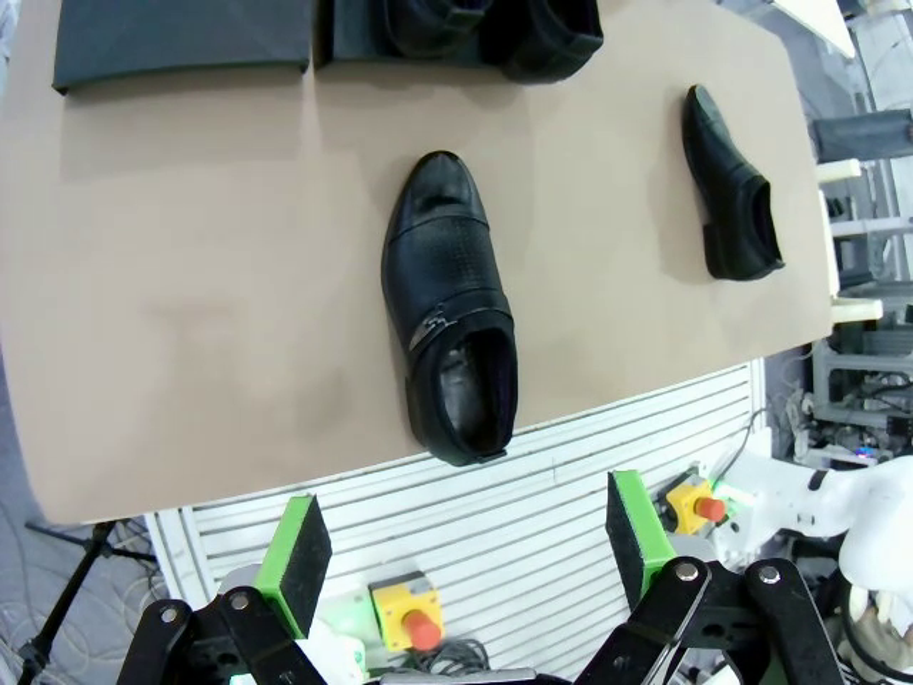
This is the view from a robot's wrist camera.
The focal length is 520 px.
### How long is it, the shoe? Reply in plain English.
The true length of the shoe, not its pixel size, is 265 millimeters.

### To grasp the shoe, what opening width is needed? Reply in plain English.
Width-wise, the shoe comes in at 99 millimeters.

### I want to know how far the shoe is from the camera. Reply in plain English.
The shoe sits 394 millimeters from the camera.

